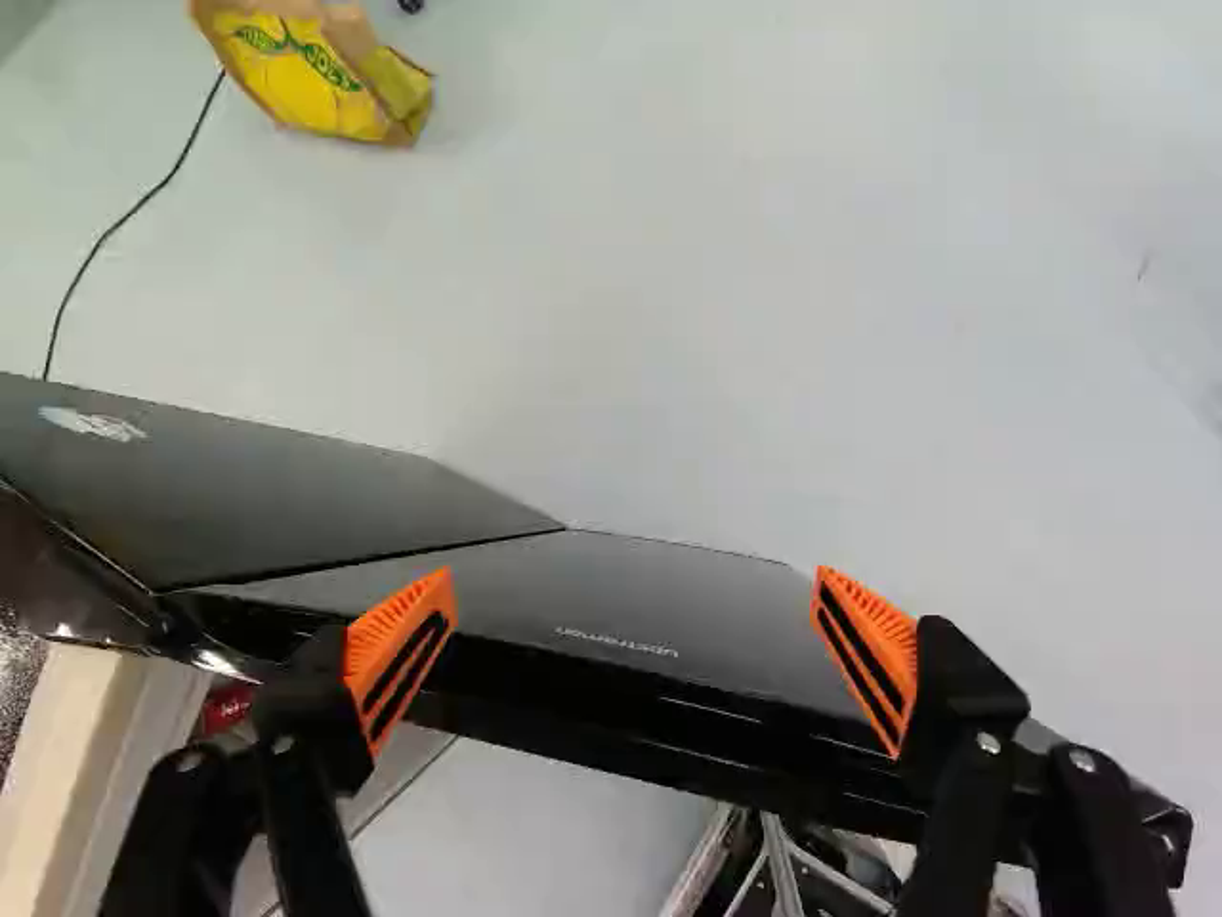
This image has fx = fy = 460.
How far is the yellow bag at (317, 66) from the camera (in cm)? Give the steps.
True span ≈ 48.6 cm
Opposite edges: (218, 56), (430, 79)
Span in the image = √((430 - 218)² + (79 - 56)²) = 213 px
Depth = focal length × true span / span in the image = 460 × 48.6 / 213 = 105.0 cm
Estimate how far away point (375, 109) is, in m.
1.052
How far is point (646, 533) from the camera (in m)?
0.999
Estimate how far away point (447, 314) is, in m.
1.107
